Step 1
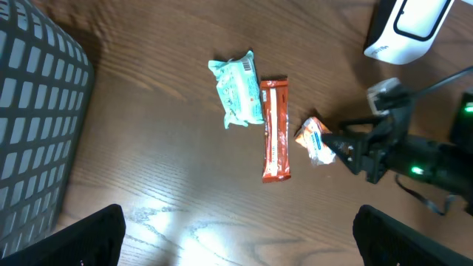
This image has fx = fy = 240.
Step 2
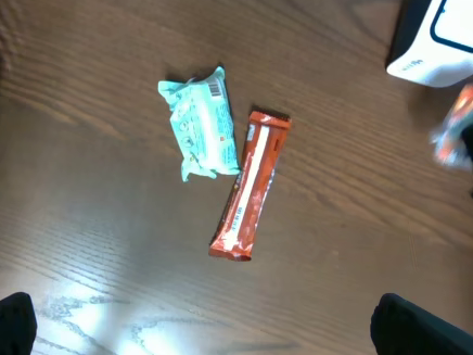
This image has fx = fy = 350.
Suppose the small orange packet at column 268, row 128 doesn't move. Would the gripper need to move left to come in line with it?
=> no
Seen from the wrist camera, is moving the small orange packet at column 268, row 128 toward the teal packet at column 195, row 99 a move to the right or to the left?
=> left
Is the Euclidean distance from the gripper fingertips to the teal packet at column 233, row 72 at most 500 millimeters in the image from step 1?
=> yes
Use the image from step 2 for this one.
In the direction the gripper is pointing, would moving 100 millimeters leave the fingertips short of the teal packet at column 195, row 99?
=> yes
